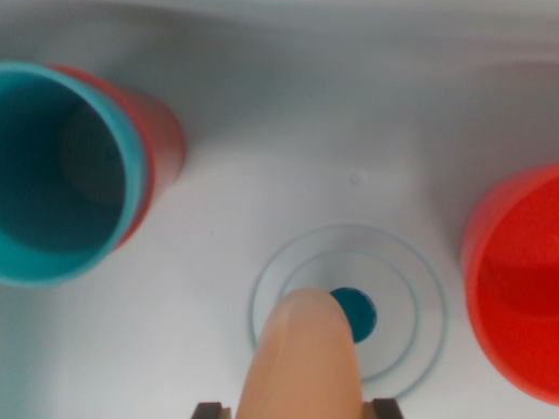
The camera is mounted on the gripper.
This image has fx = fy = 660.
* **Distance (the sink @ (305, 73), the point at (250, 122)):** 2.1 cm
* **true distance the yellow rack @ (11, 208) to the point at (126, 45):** Not found
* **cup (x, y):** (39, 173)
